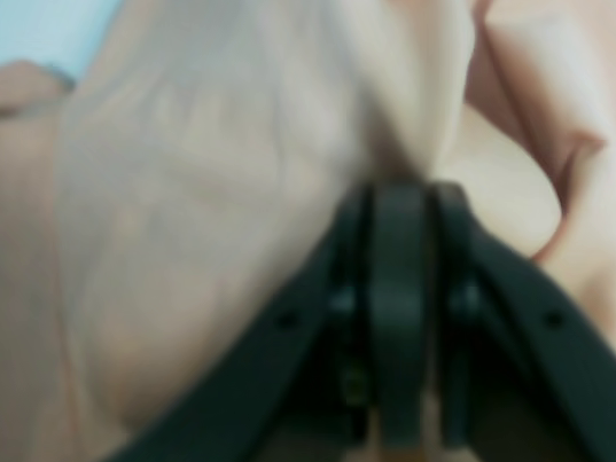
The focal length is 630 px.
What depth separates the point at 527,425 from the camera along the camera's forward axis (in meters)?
0.075

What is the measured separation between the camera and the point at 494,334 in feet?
0.272

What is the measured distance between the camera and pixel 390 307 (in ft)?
0.303

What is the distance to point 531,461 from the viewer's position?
0.074m

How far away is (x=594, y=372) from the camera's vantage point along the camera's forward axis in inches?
2.72
